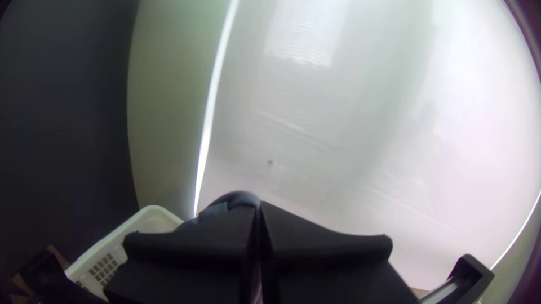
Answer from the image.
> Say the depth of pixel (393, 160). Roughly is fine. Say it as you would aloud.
forty-six centimetres
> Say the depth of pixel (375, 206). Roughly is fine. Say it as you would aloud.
fifty-three centimetres
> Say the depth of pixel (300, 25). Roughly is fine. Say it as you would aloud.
forty-three centimetres
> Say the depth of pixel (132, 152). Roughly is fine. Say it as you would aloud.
ninety-six centimetres
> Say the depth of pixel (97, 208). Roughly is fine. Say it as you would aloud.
eighty-seven centimetres
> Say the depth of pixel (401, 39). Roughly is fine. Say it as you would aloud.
thirty-three centimetres
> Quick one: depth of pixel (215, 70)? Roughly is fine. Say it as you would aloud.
fifty-eight centimetres
